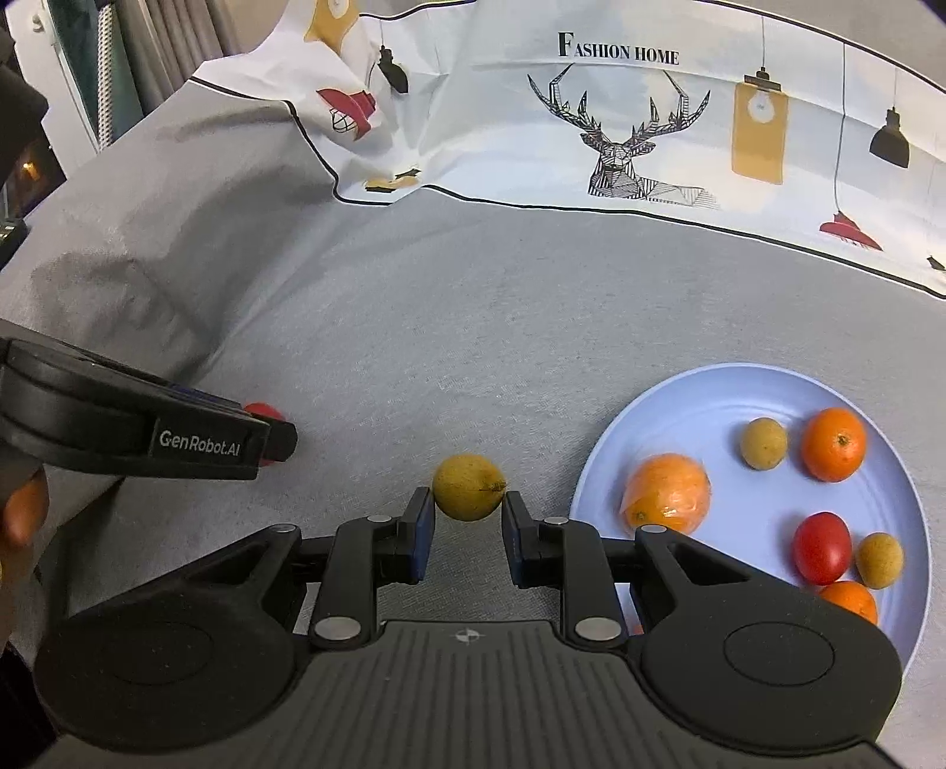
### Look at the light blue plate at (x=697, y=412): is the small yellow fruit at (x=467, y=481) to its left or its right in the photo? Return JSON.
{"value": "left"}

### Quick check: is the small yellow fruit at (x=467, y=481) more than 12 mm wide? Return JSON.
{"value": true}

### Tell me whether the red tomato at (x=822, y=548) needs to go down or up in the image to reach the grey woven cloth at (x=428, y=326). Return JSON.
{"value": "up"}

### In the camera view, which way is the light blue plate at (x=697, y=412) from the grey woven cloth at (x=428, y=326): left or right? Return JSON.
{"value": "right"}

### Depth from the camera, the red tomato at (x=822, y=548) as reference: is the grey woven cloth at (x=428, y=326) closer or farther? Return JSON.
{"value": "farther"}

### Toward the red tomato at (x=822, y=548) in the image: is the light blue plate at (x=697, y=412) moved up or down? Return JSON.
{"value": "down"}

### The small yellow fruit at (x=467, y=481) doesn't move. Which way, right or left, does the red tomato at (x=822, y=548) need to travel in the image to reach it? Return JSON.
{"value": "left"}

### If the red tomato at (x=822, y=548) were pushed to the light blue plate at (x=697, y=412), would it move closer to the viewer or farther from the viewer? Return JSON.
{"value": "farther"}

